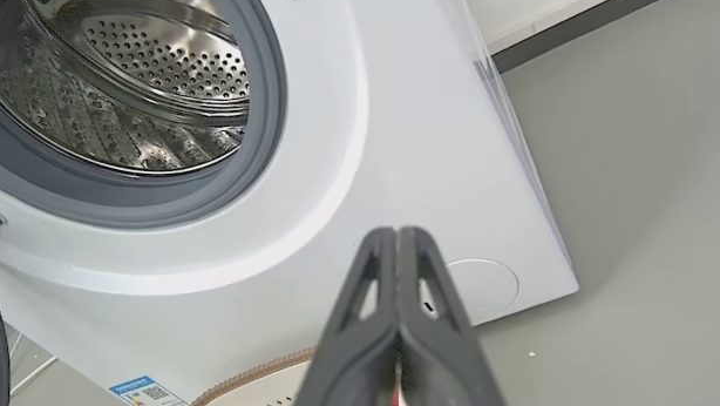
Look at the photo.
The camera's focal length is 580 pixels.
In terms of distance from the camera, by what margin does pixel column 579, row 13 exceed pixel column 52, row 281? [millimeters]
383

For the log: distance between pixel column 434, row 24 and pixel column 317, row 66? [millimeters]
105

how far away is pixel column 434, row 24 from the camera in this shot
[millimeters]
444

Which sits closer to the camera, pixel column 317, row 66 or pixel column 579, row 347, in this frame?
pixel column 317, row 66

Say the depth of pixel column 357, row 211. [millimeters]
563

how far away is pixel column 406, row 176 from the camera in this shot
[millimeters]
535

